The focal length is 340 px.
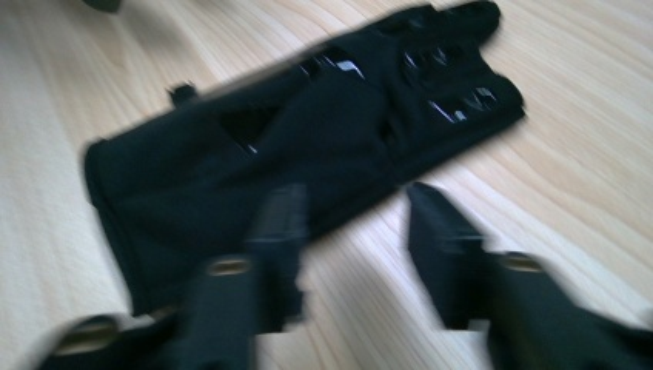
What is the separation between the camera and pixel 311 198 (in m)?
0.12

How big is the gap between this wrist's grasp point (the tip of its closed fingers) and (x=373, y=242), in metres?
0.03

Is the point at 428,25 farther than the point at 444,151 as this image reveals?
Yes

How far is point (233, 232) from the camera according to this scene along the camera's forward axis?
108 millimetres

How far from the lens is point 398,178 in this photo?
0.435 ft

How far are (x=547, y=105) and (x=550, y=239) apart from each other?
7.3 cm

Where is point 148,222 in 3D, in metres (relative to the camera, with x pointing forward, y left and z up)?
(0.112, 0.059, -0.013)

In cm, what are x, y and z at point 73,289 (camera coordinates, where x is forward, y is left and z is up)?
(12.4, 9.5, -3.9)

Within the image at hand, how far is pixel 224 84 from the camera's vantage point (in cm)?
17.4

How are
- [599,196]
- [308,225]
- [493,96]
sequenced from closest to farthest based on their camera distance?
1. [308,225]
2. [599,196]
3. [493,96]

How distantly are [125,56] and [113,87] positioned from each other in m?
0.03

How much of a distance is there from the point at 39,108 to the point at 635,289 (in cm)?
27.5

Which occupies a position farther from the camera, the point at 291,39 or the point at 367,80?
the point at 291,39

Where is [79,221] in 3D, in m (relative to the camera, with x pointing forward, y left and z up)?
(0.138, 0.102, -0.015)

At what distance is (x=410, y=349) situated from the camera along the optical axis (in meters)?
0.11

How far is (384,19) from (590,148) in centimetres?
12.3

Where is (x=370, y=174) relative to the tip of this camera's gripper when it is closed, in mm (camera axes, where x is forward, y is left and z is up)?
(18, -8, 10)

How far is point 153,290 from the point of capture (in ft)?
0.32

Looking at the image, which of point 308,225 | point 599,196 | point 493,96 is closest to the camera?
point 308,225

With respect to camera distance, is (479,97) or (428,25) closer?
(479,97)

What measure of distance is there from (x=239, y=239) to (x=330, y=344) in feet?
0.16

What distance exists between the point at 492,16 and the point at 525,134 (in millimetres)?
81

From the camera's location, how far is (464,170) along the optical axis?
148mm

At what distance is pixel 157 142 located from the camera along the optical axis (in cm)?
13.1

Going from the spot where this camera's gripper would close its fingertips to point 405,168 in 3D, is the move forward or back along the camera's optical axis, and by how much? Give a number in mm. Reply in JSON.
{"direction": "forward", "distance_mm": 23}

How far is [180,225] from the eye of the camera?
0.11 metres

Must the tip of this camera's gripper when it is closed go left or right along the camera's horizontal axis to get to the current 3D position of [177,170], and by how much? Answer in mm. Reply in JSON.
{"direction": "left", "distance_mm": 65}
